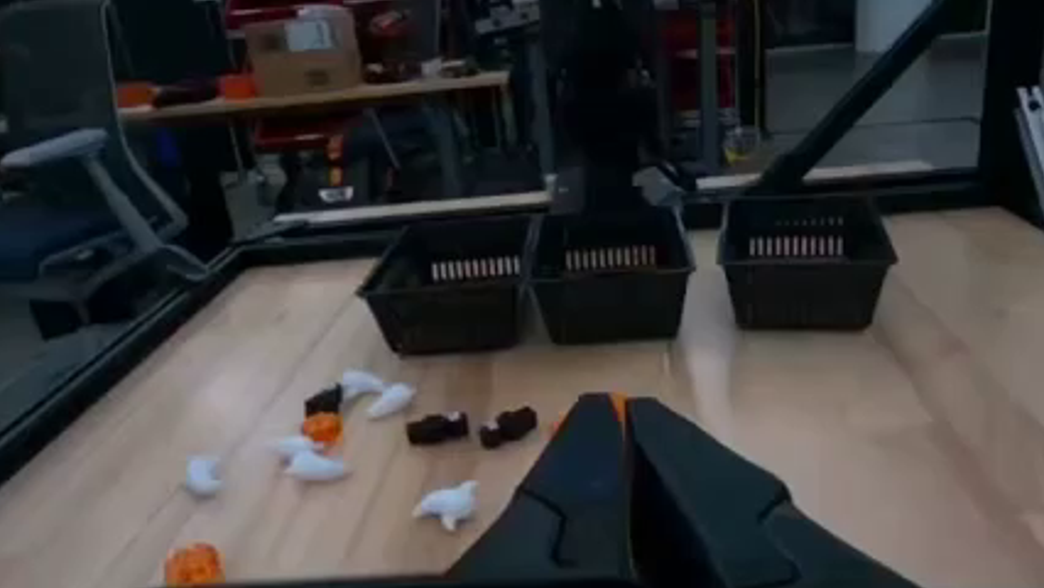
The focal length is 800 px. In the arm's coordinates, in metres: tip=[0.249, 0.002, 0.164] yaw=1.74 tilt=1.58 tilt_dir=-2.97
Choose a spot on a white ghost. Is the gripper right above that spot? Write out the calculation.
White ghost: at (449, 503)
Where the gripper would land: below the picture
Offset right in the picture: about -0.090 m
Offset up in the picture: about 0.231 m
Picture right, in the arm's axes = (cos(yaw), sin(yaw)) = (cos(1.74), sin(1.74)) = (-0.168, 0.986)
Picture up, in the arm's axes = (-sin(yaw), cos(yaw)) = (-0.986, -0.168)
Move = offset right * picture right + offset up * picture up = -0.090 * (-0.168, 0.986) + 0.231 * (-0.986, -0.168) = (-0.213, -0.128) m
Goal = tip + move = (0.249, 0.002) + (-0.213, -0.128) = (0.036, -0.126) m
Distance to move = sqrt((-0.213)^2 + (-0.128)^2) = 0.249 m
Lined up (within 0.02 m)? 0.249 >= 0.02, so no
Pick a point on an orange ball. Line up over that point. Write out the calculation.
Orange ball: at (194, 567)
Where the gripper would land: below the picture
Offset right in the picture: about -0.202 m
Offset up in the picture: about 0.197 m
Picture right, in the arm's axes = (cos(yaw), sin(yaw)) = (cos(1.74), sin(1.74)) = (-0.168, 0.986)
Picture up, in the arm's axes = (-sin(yaw), cos(yaw)) = (-0.986, -0.168)
Move = offset right * picture right + offset up * picture up = -0.202 * (-0.168, 0.986) + 0.197 * (-0.986, -0.168) = (-0.160, -0.232) m
Goal = tip + move = (0.249, 0.002) + (-0.160, -0.232) = (0.089, -0.230) m
Distance to move = sqrt((-0.160)^2 + (-0.232)^2) = 0.282 m
Lined up before the move (within 0.02 m)? 0.282 >= 0.02, so no
